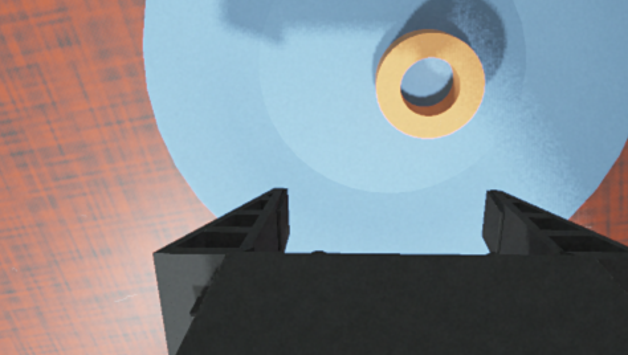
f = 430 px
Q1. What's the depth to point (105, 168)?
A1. approx. 0.287 m

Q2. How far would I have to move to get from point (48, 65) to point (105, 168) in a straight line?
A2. approx. 0.070 m

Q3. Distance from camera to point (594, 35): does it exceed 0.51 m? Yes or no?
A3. no

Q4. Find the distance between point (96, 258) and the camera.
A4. approx. 0.319 m

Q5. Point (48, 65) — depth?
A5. approx. 0.261 m

